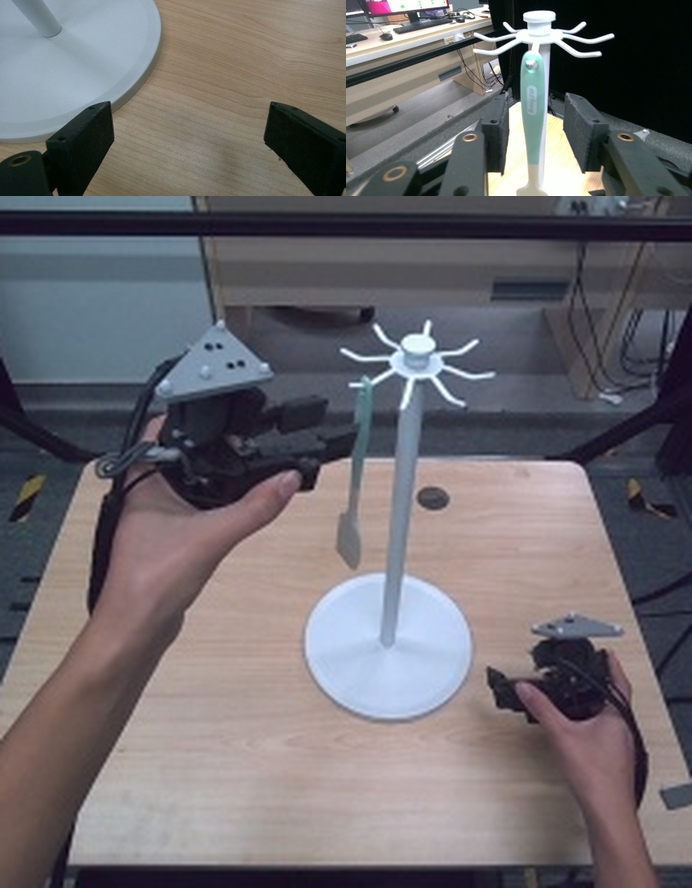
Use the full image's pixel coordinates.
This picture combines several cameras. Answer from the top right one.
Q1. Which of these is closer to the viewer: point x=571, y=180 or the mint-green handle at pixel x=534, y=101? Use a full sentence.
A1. Between point x=571, y=180 and the mint-green handle at pixel x=534, y=101, the lens is nearest to the mint-green handle at pixel x=534, y=101.

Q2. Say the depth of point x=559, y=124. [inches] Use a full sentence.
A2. Point x=559, y=124 sits 25.3 in from the camera.

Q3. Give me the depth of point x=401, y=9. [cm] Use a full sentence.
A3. Seen from the camera, point x=401, y=9 lies at a depth of 140.7 cm.

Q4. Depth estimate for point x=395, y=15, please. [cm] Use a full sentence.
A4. The camera sees point x=395, y=15 at a depth of 160.1 cm.

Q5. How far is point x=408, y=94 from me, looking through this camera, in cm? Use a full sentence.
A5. The depth of point x=408, y=94 is 135.4 cm.

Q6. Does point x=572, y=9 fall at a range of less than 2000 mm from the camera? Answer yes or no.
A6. yes

